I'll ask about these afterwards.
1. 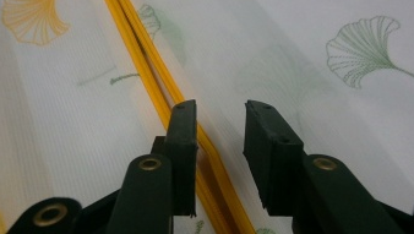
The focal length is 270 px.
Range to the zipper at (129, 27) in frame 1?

13.9cm

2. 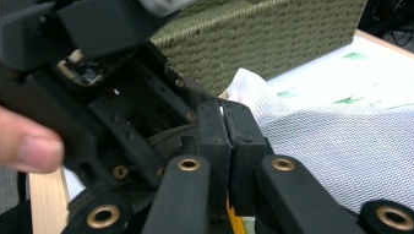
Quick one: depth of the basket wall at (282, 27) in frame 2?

32.7cm

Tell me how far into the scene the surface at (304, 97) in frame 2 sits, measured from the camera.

35.3cm

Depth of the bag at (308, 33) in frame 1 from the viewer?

14.3cm

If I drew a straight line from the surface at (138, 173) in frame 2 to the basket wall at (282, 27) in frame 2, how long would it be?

29.0cm

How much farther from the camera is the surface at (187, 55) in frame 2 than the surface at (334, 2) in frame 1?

12.4cm

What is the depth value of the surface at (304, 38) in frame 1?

14.2cm

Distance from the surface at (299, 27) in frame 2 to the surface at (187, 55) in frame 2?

16.3cm

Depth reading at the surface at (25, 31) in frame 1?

13.9cm

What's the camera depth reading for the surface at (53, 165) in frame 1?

11.3cm

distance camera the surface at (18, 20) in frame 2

7.5cm

